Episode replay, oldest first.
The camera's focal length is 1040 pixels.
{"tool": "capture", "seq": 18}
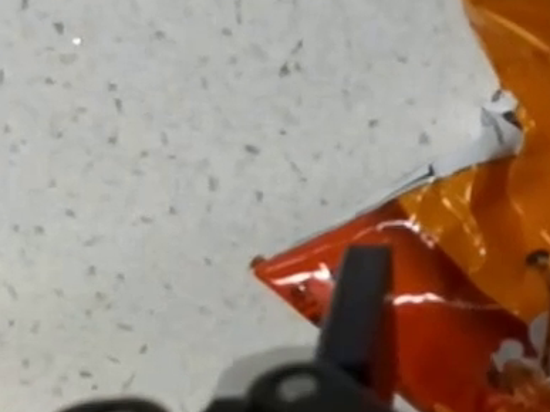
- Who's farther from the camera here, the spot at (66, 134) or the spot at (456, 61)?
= spot at (66, 134)
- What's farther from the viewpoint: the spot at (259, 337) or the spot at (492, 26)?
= spot at (259, 337)
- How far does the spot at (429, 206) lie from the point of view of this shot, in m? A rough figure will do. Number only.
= 0.19
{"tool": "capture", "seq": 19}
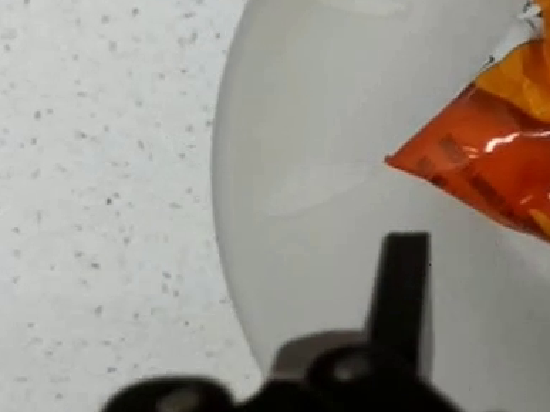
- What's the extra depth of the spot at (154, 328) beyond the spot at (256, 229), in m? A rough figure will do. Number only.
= 0.11
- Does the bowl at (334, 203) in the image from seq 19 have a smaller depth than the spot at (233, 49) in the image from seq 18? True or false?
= False
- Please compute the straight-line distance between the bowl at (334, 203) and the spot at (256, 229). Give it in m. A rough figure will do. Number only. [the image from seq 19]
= 0.03
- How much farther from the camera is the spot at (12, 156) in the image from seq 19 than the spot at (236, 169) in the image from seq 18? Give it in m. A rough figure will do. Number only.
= 0.14
